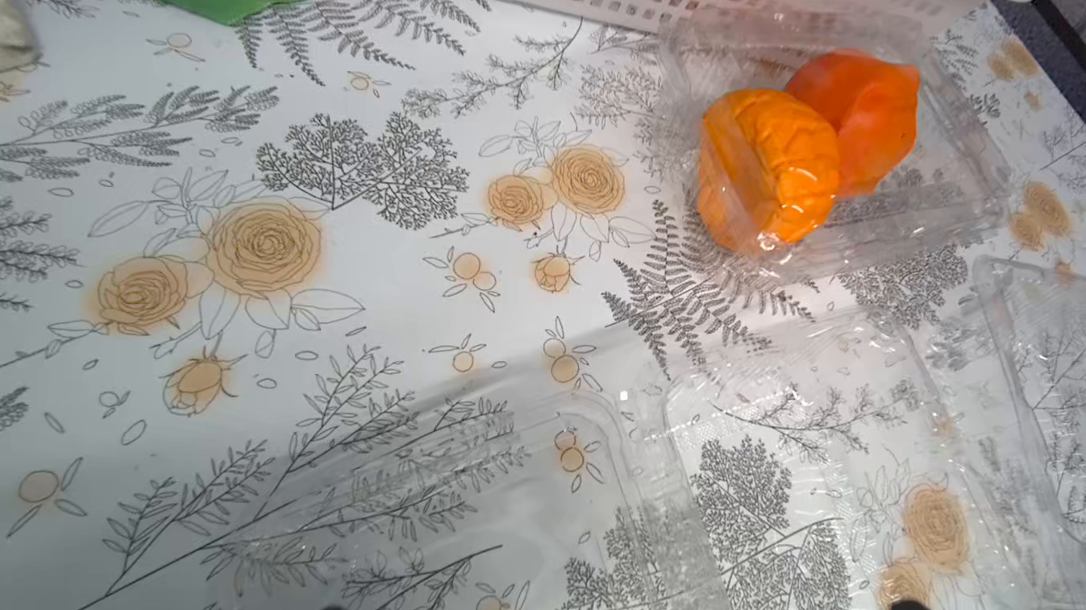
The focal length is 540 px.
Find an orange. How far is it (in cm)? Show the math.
Location: (859, 89)
Edge pixels: (837, 51), (895, 166)
Size in the image = sqrt((895 - 837)^2 + (166 - 51)^2) = 129 px
Actual size: about 6.4 cm
Distance from the camera = focal length * actual size / size in the image = 540 * 6.4 / 129 = 26.8 cm
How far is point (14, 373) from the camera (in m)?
0.18
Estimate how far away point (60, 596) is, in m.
0.16
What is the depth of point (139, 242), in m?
0.20
